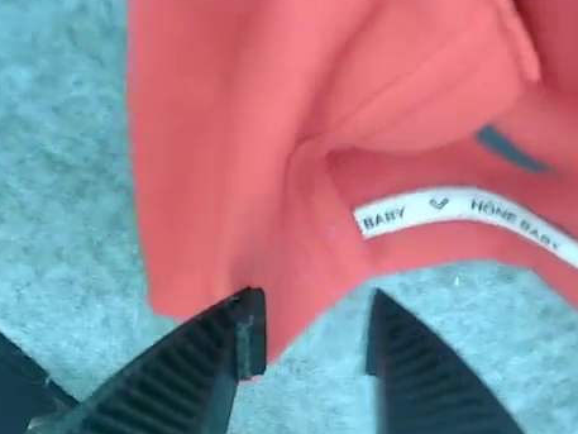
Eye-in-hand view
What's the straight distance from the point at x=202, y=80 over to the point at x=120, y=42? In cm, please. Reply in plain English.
Best guess: 2.1 centimetres.
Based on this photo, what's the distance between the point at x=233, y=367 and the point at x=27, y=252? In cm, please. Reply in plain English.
They're about 10.2 centimetres apart.
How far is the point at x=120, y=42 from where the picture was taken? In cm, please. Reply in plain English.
It's roughly 13.7 centimetres from the lens.
